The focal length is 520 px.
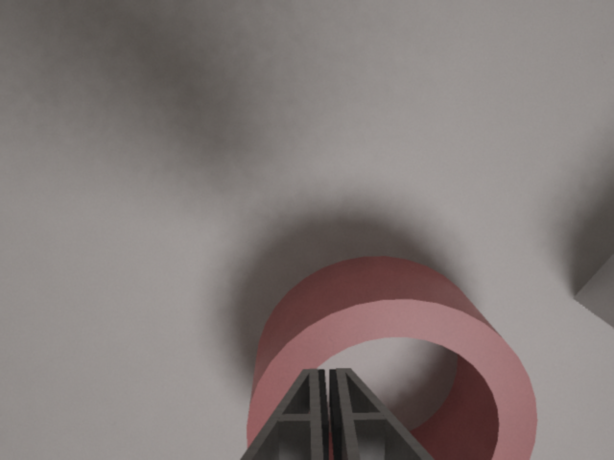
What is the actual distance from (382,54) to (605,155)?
0.100m

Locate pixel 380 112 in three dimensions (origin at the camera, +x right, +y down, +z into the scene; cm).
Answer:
(2.9, -4.6, 20.2)

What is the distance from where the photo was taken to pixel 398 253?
0.709ft

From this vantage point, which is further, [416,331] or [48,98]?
[48,98]

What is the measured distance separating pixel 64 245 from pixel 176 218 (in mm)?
47

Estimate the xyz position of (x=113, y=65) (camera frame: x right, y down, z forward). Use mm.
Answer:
(-73, -62, 195)

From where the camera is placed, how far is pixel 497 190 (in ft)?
0.690

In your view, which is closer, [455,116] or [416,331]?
[416,331]

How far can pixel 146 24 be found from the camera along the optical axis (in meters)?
0.191

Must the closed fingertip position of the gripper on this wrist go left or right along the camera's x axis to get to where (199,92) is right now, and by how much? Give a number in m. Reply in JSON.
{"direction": "left", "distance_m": 0.047}

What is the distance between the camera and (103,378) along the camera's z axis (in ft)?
0.745

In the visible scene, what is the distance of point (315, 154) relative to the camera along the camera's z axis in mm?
205

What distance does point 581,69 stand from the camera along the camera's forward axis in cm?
19.9

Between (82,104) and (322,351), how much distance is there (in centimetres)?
13.0

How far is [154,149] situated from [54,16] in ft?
0.193

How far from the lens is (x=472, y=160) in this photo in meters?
0.207

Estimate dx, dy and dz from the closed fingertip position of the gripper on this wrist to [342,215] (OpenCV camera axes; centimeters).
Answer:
(0.9, -4.9, 7.0)

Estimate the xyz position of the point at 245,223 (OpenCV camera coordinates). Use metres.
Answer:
(-0.025, -0.003, 0.211)

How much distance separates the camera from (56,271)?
0.214m

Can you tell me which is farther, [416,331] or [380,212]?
[380,212]

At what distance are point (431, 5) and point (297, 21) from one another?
0.164ft

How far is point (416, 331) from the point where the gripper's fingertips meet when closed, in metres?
0.045

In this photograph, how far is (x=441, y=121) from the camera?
0.666 feet

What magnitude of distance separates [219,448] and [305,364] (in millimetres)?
93
